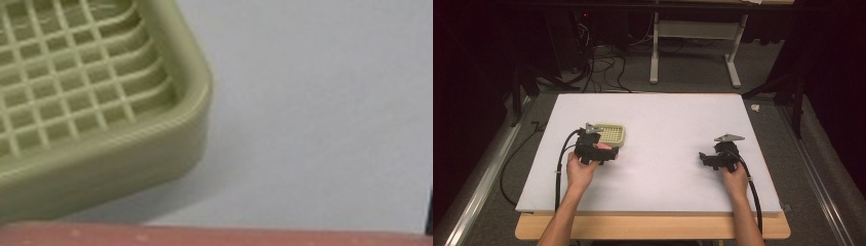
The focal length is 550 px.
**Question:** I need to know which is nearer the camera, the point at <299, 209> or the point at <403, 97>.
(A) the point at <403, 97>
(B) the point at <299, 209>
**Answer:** B

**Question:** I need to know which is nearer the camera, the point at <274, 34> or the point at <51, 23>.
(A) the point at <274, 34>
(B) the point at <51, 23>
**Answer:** B

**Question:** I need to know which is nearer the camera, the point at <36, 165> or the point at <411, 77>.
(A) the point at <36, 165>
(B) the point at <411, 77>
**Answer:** A

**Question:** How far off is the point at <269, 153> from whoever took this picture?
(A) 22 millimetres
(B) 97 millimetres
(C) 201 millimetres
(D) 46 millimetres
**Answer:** C

